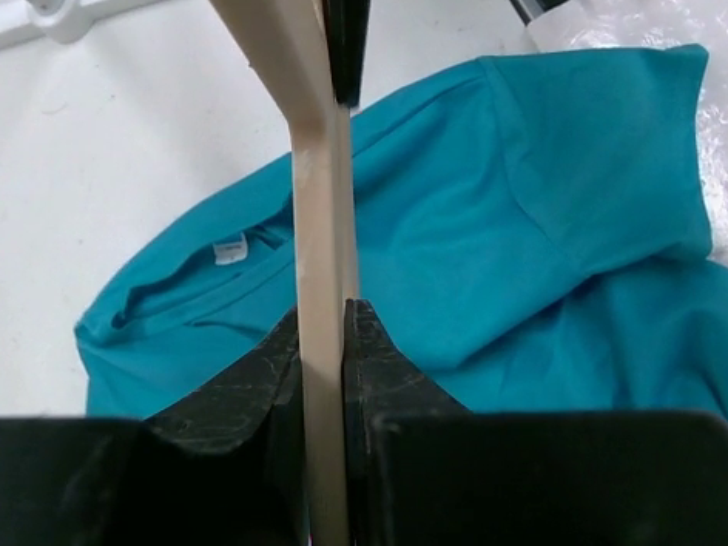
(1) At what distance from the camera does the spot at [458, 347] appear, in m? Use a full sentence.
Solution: The depth of the spot at [458, 347] is 0.343 m.
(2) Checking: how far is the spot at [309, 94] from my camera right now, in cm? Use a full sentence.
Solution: From the viewpoint of this photo, the spot at [309, 94] is 8.2 cm away.
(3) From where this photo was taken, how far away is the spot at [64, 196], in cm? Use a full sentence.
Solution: Looking through the camera, the spot at [64, 196] is about 49.1 cm away.
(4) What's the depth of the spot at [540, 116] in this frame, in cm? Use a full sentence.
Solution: In camera coordinates, the spot at [540, 116] has a depth of 36.2 cm.
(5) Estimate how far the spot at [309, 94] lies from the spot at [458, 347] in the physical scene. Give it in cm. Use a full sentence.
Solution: The segment joining the spot at [458, 347] and the spot at [309, 94] has a length of 27.6 cm.
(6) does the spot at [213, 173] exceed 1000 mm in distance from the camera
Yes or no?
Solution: No.
